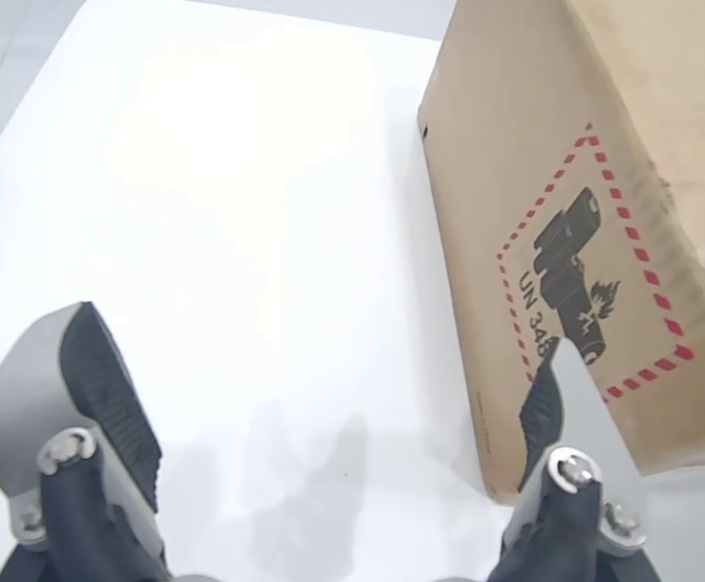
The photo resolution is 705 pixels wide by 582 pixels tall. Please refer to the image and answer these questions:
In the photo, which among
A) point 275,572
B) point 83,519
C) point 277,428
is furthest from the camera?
point 277,428

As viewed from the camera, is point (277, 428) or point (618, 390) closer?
point (618, 390)

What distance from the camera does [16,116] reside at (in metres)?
0.322

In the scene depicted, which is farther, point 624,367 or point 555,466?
point 624,367

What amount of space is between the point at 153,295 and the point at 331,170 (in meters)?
0.160

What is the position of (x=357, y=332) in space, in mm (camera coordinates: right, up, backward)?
(4, -25, -281)

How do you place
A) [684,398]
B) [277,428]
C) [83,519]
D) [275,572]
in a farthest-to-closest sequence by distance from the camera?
[277,428]
[275,572]
[684,398]
[83,519]

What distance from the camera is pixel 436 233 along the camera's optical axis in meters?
0.333

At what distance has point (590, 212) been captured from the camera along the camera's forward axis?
174mm

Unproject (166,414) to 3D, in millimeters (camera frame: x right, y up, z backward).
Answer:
(-99, -66, -234)

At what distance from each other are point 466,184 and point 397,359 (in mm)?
114

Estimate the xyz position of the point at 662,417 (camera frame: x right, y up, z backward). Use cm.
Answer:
(9.3, -3.8, -13.9)

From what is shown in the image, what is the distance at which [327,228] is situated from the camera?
12.52 inches

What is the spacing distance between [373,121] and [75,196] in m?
0.233

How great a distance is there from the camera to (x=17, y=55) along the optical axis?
1218 millimetres

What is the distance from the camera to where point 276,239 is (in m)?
0.306

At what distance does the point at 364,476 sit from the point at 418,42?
40.3 cm

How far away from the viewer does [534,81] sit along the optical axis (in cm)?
21.3

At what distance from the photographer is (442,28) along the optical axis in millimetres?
1603

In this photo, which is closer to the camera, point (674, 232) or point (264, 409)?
point (674, 232)

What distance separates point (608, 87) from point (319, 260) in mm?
183

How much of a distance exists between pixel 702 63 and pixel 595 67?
3.8 centimetres

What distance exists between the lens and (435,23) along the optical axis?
5.283ft
